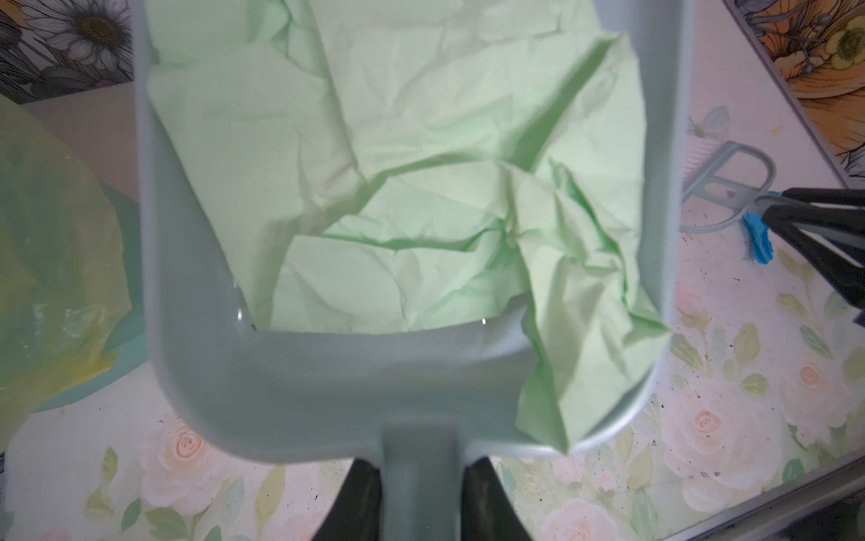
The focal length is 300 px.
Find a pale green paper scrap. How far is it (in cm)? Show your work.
Location: (428, 93)
Edge pixels: (213, 225), (639, 225)
Apparent size = 639 - 213 = 426 px
Real size ≈ 11.7 cm
Distance from the camera = focal length * real size / apparent size = 300 * 11.7 / 426 = 8.2 cm
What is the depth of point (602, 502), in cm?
33.3
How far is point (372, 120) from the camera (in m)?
0.080
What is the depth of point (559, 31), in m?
0.080
